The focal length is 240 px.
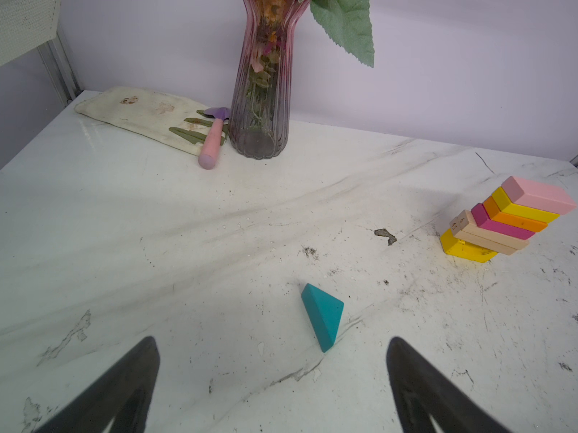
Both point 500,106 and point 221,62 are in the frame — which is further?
point 500,106

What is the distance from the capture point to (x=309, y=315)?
26.1cm

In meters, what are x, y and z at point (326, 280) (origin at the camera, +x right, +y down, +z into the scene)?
(0.043, 0.071, 0.294)

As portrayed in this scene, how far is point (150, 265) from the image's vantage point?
0.26 m

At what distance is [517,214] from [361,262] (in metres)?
0.18

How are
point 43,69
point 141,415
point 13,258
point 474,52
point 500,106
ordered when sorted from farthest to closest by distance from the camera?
1. point 500,106
2. point 474,52
3. point 43,69
4. point 13,258
5. point 141,415

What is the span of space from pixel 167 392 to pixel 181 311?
63 mm

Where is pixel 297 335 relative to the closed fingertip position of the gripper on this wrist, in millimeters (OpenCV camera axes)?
(14, 62, 154)

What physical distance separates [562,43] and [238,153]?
2.053 feet

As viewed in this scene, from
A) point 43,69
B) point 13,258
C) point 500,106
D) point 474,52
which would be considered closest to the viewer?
point 13,258

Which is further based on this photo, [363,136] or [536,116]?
[536,116]

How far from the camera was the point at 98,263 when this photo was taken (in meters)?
0.25

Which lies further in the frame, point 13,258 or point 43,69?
point 43,69

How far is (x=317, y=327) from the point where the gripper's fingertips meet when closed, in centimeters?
16.5

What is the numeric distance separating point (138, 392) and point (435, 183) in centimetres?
51.6

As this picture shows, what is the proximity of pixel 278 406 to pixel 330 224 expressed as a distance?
21.1 centimetres

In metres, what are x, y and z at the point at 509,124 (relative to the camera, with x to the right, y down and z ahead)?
(0.499, -0.197, 0.581)

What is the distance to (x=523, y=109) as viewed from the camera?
560mm

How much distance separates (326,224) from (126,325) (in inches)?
10.04

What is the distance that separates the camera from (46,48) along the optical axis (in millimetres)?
393

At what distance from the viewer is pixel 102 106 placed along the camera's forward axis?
0.41m

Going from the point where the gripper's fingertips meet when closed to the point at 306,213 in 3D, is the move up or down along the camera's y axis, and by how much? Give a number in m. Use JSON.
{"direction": "up", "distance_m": 0.054}

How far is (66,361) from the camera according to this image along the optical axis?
19.6 cm

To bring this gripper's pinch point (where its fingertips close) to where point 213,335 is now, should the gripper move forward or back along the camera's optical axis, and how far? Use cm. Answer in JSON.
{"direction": "forward", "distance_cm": 13.7}

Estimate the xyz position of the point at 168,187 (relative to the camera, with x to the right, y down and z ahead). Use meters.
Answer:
(-0.170, -0.039, 0.335)

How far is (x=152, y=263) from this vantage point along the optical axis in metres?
0.26

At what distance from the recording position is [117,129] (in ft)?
1.28
